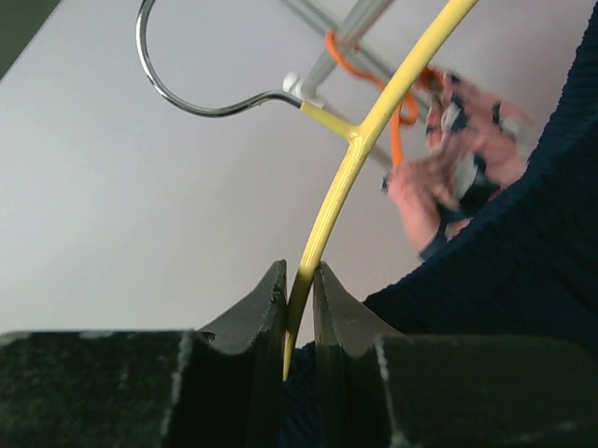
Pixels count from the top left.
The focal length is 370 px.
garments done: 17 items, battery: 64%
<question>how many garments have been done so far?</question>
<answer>17 items have been done so far.</answer>
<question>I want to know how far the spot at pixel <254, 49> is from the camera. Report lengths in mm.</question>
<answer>621</answer>
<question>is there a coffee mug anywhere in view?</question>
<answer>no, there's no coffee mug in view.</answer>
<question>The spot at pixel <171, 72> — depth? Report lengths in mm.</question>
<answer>597</answer>
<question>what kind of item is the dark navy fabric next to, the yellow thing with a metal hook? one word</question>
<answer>hanger</answer>
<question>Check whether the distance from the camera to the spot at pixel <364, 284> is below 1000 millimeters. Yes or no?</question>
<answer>yes</answer>
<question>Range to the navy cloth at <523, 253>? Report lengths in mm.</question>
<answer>159</answer>
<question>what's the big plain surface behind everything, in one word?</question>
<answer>wall</answer>
